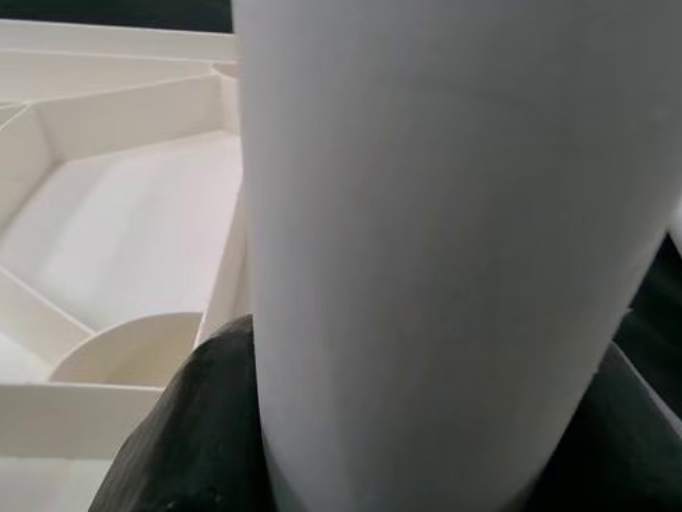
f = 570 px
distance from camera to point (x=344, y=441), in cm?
about 5.3 centimeters
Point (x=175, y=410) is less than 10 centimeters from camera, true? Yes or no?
yes
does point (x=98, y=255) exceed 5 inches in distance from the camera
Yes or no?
yes
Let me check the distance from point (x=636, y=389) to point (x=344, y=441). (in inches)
about 1.3 inches
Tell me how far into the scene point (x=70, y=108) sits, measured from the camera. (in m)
about 0.302 meters
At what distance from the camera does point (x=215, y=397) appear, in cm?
about 6.1 centimeters
